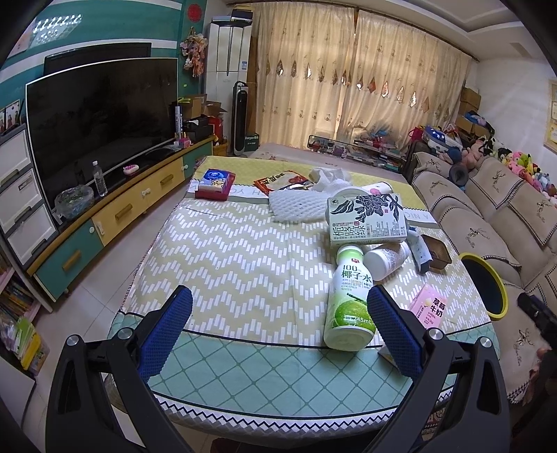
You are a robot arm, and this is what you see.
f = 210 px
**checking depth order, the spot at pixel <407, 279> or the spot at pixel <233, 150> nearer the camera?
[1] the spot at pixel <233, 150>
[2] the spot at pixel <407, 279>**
2

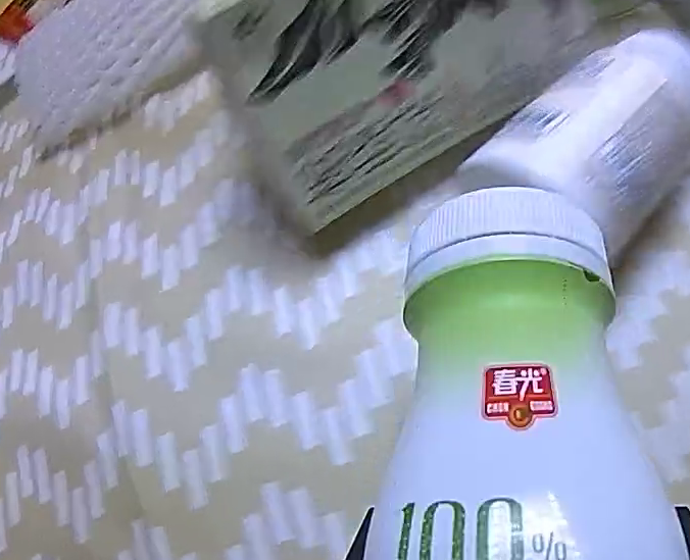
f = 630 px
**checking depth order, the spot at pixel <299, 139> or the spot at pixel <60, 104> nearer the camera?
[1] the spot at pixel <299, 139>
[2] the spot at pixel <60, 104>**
1

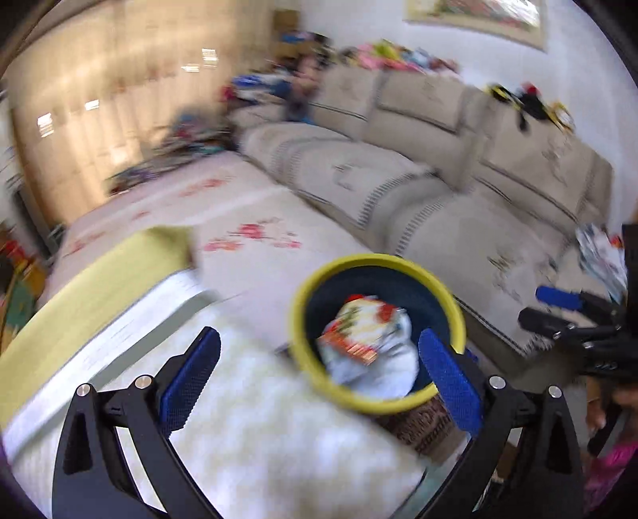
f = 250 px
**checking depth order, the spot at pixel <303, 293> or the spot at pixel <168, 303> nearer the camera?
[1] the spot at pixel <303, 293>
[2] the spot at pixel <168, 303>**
2

